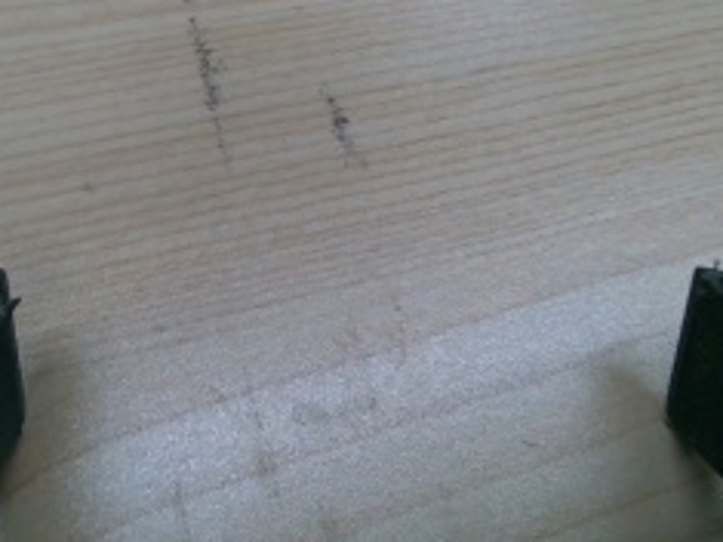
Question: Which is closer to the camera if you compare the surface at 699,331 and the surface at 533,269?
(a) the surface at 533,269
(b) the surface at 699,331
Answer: b

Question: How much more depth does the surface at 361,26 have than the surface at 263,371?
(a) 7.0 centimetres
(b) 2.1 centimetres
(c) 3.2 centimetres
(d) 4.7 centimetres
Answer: c

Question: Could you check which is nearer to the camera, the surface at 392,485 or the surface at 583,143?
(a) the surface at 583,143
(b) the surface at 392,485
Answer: b

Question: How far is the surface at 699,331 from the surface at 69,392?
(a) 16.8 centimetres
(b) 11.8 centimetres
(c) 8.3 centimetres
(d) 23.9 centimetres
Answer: c

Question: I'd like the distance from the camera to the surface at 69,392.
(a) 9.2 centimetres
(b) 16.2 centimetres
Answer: a

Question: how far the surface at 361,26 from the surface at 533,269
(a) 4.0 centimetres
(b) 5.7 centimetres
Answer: b

